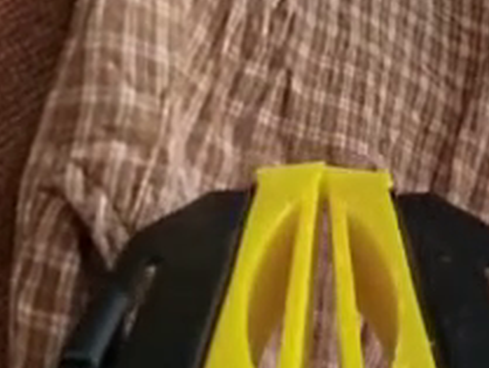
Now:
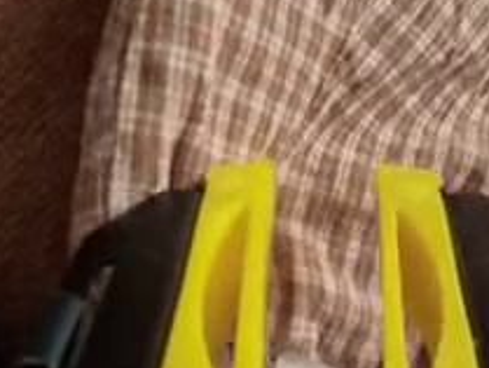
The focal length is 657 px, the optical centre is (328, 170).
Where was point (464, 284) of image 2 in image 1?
moved
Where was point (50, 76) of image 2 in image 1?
out of view
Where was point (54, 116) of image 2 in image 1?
out of view
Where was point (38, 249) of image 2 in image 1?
out of view
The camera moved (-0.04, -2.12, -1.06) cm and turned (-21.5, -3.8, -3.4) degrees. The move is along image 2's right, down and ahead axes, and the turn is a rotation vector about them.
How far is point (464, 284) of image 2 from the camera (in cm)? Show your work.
In image 1: it moved, so can't triangulate
Estimated depth ≈ 9.4 cm
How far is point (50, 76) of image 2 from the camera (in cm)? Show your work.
In image 1: out of view, so can't triangulate
Estimated depth ≈ 20.3 cm
